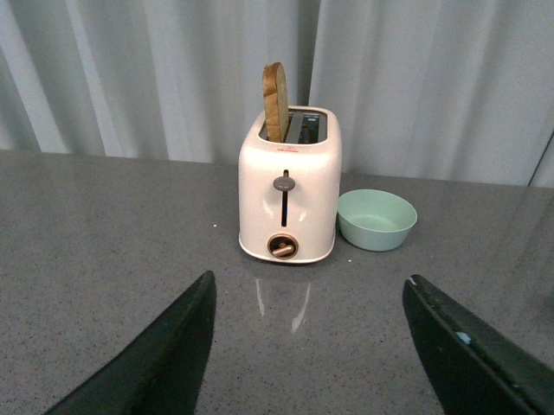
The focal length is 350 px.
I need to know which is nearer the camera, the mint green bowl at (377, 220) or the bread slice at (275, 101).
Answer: Of the bread slice at (275, 101) and the mint green bowl at (377, 220), the one nearer the lens is the bread slice.
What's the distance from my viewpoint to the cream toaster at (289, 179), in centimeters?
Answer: The camera sees the cream toaster at (289, 179) at a depth of 36.4 cm.
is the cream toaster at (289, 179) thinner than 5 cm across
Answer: nope
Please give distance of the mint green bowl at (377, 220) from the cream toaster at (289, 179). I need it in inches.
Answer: The cream toaster at (289, 179) lies at a distance from the mint green bowl at (377, 220) of about 10.2 in.
